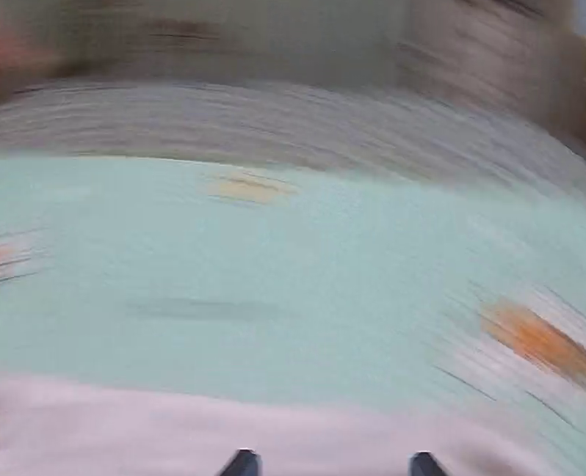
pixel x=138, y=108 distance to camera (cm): 123
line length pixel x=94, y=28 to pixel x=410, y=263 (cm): 237
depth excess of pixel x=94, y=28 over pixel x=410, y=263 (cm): 180
